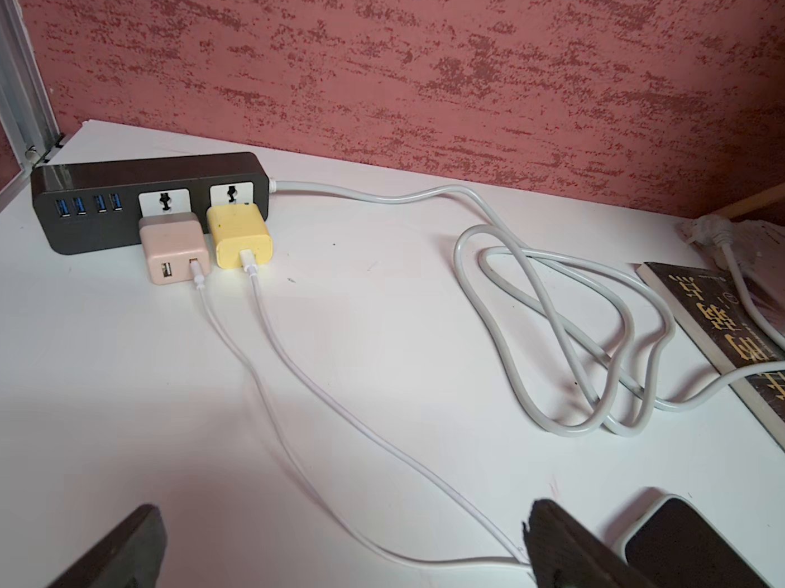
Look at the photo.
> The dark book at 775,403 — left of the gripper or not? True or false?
False
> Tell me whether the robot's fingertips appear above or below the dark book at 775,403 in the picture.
Below
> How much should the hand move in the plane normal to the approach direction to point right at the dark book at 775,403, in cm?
Right: 33.3 centimetres, down: 10.5 centimetres
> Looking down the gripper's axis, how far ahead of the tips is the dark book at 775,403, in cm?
Roughly 16.5 centimetres
